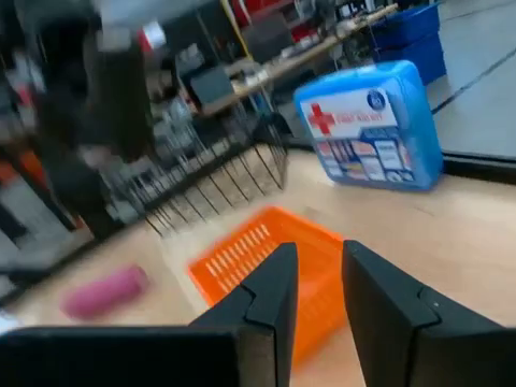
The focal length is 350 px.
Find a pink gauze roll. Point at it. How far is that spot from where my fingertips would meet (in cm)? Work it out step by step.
Where the fingertips would meet: pixel (317, 255), depth ~ 10.9 cm
Pink gauze roll: pixel (114, 290), depth ~ 44.8 cm
Ahead = object depth - fingertip depth = 44.8 - 10.9 = 33.9 cm
Right of the fingertips ~ -23.0 cm
Down from the fingertips ~ 10.4 cm
Distance = sqrt(ahead**2 + right**2 + down**2) = sqrt(33.9**2 + (-23.0)**2 + 10.4**2) = 42.3 cm
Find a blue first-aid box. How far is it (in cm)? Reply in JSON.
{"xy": [362, 105], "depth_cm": 35.1}
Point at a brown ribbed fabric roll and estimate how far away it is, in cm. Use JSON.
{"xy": [114, 59], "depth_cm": 24.2}
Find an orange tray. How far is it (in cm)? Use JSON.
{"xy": [226, 263], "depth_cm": 35.8}
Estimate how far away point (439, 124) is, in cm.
237.5
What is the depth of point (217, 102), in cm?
229.8
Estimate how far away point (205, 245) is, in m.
0.49
